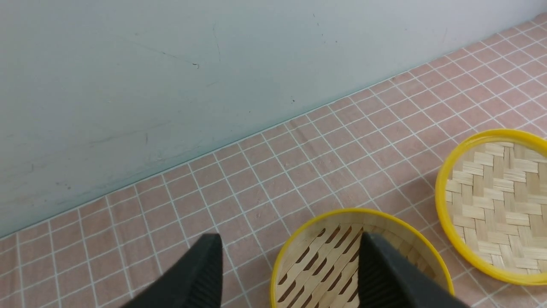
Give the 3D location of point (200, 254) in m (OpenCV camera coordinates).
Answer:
(-0.019, 0.024, 0.099)

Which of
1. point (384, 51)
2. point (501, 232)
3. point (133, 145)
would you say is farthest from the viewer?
point (384, 51)

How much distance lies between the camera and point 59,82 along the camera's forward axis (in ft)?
1.603

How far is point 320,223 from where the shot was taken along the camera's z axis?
544 mm

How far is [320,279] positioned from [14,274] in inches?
17.94

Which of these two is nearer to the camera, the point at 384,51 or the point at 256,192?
the point at 256,192

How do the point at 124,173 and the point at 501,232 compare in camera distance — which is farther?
the point at 124,173

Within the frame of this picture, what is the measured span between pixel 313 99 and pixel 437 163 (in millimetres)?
247

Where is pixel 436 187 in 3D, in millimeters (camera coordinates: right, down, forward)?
(229, 40, 551)

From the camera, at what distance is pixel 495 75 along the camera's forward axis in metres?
0.767

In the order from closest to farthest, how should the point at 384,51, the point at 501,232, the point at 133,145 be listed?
the point at 501,232
the point at 133,145
the point at 384,51

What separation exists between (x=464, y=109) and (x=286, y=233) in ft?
1.352

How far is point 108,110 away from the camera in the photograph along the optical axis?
0.552 metres

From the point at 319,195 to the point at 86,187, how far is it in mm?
382

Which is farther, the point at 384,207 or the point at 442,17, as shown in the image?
the point at 442,17

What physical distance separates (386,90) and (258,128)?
26.5cm

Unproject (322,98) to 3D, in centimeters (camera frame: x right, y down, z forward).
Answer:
(9.0, -11.6, 74.3)

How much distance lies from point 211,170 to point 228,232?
12.7 centimetres

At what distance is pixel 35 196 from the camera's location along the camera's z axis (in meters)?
0.603

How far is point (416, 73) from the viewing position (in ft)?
2.581

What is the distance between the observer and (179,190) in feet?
2.138

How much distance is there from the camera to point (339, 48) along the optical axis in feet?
2.184

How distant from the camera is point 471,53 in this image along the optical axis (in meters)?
0.812
